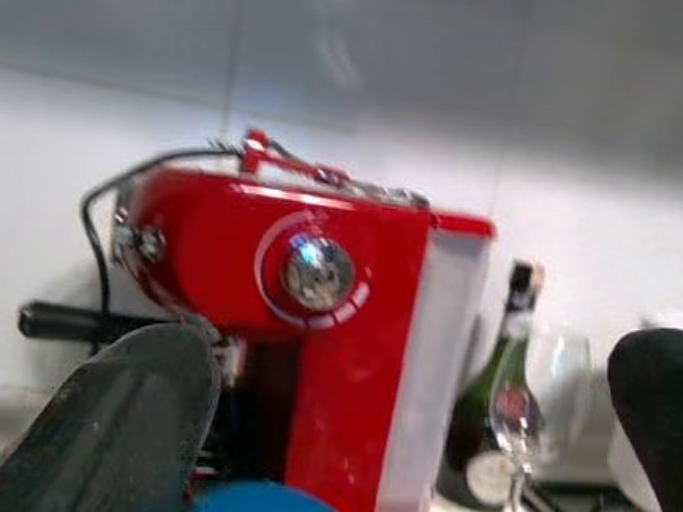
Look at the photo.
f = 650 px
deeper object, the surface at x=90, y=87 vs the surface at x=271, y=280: surface at x=90, y=87
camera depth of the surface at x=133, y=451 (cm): 7
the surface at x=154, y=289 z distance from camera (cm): 42
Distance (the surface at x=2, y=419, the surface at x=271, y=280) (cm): 34
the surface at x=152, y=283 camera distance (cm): 41
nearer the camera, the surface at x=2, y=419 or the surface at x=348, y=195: surface at x=348, y=195
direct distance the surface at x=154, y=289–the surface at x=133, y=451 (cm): 36
